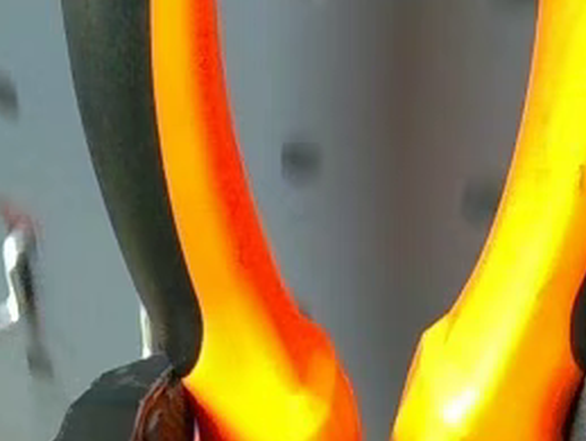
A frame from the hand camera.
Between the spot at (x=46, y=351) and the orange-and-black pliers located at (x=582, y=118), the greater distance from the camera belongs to the spot at (x=46, y=351).
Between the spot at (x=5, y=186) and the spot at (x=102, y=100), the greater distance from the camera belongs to the spot at (x=5, y=186).
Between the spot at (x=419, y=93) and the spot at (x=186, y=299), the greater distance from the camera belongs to the spot at (x=419, y=93).
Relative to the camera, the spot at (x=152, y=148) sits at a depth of 7.4 cm.
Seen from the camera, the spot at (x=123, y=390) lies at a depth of 8.1 cm.
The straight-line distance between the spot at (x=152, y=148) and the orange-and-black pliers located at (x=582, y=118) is 3.5 cm.
